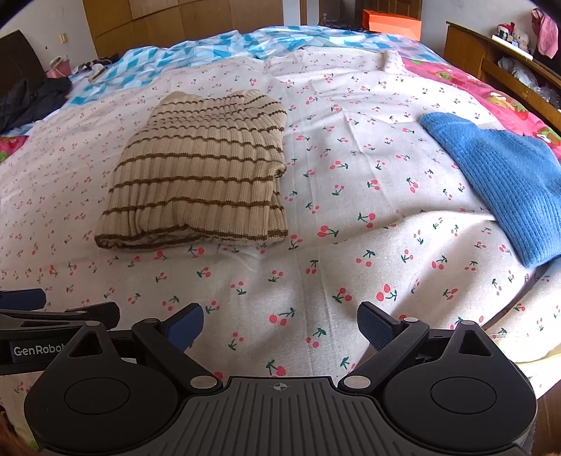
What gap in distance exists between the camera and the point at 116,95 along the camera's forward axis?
20.32 inches

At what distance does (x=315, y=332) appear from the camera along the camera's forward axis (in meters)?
0.160

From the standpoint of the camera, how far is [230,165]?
22.5 centimetres

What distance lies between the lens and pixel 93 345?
65 mm

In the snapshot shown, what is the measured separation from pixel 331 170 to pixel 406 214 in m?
0.086

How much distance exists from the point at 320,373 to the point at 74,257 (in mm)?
274

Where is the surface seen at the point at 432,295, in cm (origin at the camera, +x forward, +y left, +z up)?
(18.4, -12.2, -4.2)

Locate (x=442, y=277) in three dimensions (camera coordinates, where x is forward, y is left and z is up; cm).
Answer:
(19.1, -13.8, -3.0)

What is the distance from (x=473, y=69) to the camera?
2.799ft

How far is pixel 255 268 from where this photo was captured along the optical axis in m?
0.213

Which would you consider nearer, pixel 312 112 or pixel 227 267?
pixel 227 267

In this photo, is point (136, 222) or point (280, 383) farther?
point (136, 222)

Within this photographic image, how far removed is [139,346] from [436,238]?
0.230 meters

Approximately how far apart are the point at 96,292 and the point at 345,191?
25.6 cm

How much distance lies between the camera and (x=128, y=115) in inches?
15.97

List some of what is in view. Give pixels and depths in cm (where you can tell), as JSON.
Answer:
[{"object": "wooden shelf", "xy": [466, 52]}, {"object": "dark jacket", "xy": [27, 102]}, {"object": "white cherry-print sheet", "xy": [350, 168], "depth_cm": 24.7}, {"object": "blue-and-white checked cover", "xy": [196, 52], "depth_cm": 61.1}, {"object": "orange box", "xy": [391, 21]}]

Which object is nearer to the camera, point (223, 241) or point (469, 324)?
point (469, 324)

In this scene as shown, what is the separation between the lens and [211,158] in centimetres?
22.5
